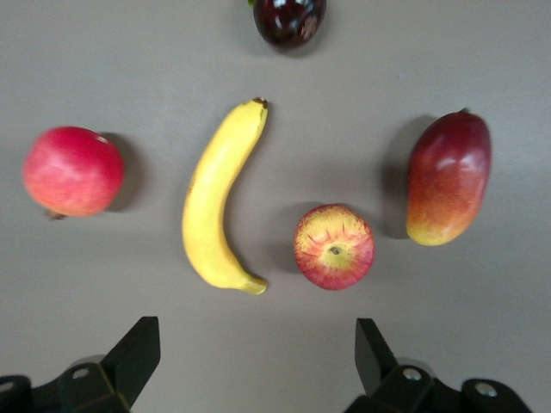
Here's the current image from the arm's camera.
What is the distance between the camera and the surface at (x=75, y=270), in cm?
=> About 35.6 centimeters.
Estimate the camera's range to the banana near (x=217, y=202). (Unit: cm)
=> About 30.4 centimeters.
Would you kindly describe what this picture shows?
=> Several pieces of produce, including a yellow banana and some reddish fruits, are spread out on a plain grey surface, with two black gripper fingers at the bottom edge.
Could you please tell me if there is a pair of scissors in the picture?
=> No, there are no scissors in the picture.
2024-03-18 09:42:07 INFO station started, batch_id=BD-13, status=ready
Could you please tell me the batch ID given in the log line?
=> The batch ID is BD-13.
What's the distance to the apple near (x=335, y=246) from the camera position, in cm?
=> About 28.7 centimeters.
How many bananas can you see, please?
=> One banana.
